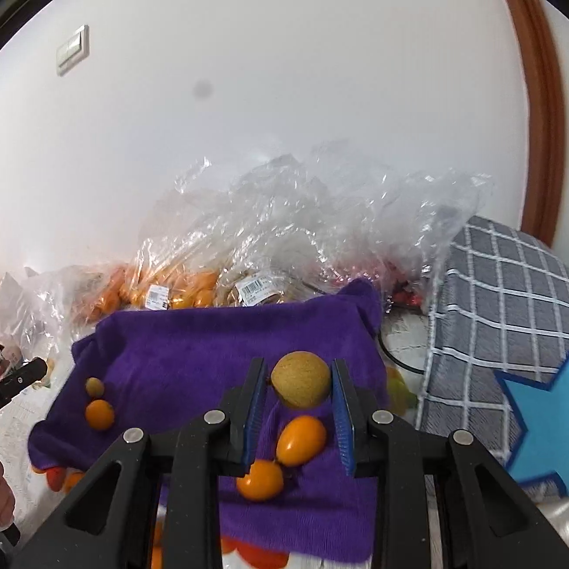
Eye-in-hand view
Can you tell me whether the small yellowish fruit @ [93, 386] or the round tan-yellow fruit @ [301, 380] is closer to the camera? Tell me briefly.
The round tan-yellow fruit is nearer.
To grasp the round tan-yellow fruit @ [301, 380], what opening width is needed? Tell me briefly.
Approximately 24 millimetres.
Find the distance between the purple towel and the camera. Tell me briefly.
The depth is 300 millimetres.
